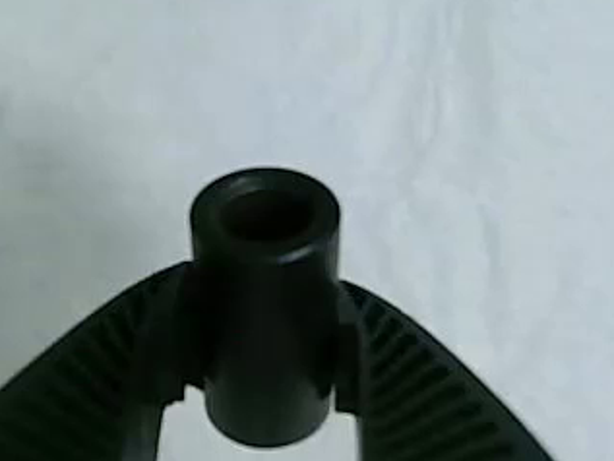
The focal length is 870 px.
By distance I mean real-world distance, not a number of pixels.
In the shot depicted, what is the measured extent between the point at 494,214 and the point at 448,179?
0.48 inches

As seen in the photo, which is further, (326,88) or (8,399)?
(326,88)

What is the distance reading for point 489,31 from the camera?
0.620 feet

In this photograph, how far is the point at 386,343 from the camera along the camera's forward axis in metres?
0.118

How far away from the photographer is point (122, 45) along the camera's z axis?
0.179m

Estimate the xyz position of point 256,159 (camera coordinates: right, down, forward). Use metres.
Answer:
(-0.010, -0.015, 0.179)

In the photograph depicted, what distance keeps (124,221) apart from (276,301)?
6.8 centimetres

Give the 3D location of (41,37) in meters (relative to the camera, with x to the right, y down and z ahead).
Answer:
(-0.055, -0.040, 0.177)

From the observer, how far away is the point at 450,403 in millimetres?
104

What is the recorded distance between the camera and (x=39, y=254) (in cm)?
17.1

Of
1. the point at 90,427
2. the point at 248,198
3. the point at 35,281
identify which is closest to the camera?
the point at 90,427

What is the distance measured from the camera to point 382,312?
0.127 m

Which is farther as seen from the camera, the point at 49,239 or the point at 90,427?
the point at 49,239

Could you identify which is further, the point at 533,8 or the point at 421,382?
the point at 533,8

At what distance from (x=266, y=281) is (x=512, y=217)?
0.284 feet

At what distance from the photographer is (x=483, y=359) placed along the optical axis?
17.9cm

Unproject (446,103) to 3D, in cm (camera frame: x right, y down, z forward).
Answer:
(3.0, -2.7, 18.6)

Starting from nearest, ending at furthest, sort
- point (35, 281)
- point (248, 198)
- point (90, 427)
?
point (90, 427), point (248, 198), point (35, 281)

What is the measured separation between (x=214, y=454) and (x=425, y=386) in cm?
7.4

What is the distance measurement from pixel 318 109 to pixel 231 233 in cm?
6.7

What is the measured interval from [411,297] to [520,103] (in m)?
0.049

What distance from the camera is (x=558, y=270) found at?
0.184m

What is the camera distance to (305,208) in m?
0.121
